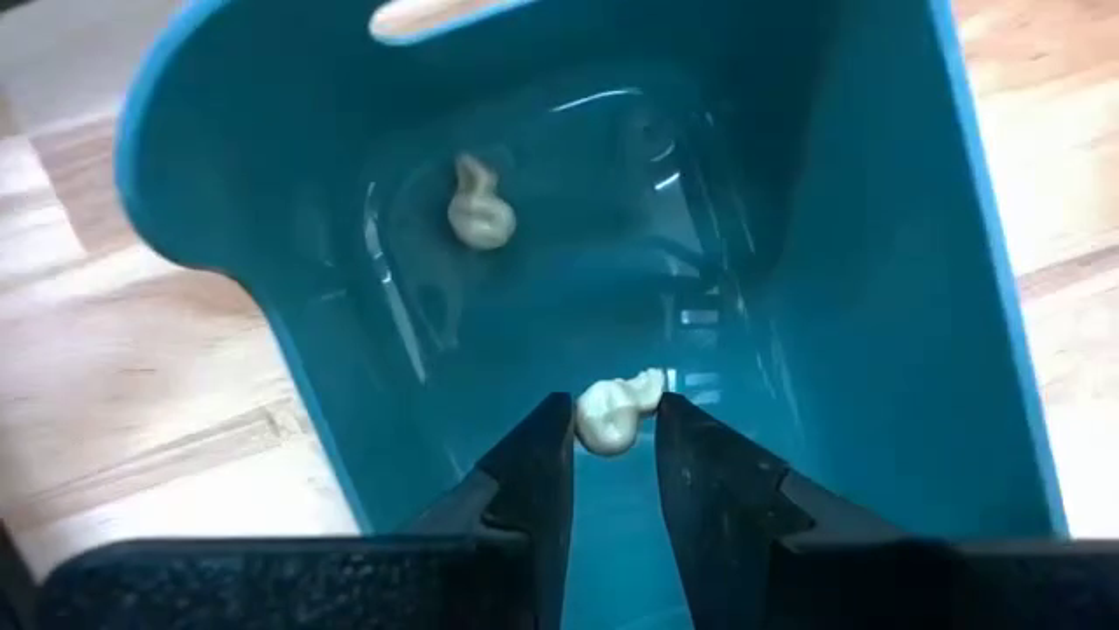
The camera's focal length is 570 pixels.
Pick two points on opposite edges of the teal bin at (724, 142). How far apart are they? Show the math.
True size ~ 10.9 cm
Opposite edges: (217, 269), (1009, 269)
Apparent size = 1009 - 217 = 792 px
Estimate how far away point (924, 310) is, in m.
0.087
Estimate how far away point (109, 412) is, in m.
0.130
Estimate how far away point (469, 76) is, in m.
0.105
